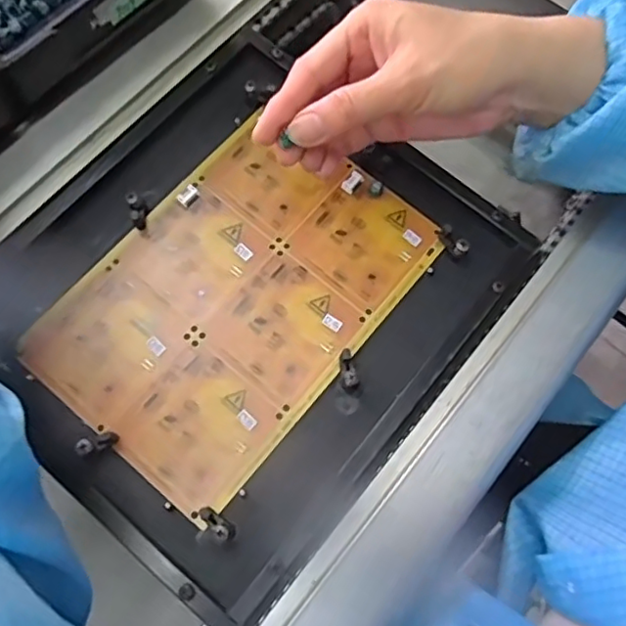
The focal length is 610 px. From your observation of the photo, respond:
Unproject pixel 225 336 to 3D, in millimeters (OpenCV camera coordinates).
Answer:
(-48, 13, 333)

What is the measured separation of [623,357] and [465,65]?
1000 mm

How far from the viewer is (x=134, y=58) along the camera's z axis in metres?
0.392

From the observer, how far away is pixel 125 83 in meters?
0.384

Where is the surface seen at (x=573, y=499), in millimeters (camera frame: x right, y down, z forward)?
(136, 97, 317)

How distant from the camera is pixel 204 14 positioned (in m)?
0.390

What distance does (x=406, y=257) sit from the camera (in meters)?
0.352

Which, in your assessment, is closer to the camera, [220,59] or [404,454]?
[404,454]

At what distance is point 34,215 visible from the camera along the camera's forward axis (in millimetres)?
347

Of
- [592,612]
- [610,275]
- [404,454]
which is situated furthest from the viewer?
[610,275]

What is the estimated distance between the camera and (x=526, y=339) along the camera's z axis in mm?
338

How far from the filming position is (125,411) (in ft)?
1.049

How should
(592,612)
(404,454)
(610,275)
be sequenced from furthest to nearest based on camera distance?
(610,275) > (404,454) > (592,612)

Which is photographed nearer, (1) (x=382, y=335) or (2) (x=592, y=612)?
(2) (x=592, y=612)

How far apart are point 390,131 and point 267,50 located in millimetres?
106

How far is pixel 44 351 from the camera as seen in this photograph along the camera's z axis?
0.326 m

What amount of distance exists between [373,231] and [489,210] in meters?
0.069

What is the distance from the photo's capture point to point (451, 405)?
32.2 centimetres

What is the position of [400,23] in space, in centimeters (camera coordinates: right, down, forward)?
(4.1, -13.6, 28.5)

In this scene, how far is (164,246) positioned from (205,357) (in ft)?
0.231

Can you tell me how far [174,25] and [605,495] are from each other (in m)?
0.377

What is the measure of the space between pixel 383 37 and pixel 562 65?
0.086m

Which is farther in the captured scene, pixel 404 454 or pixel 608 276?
pixel 608 276
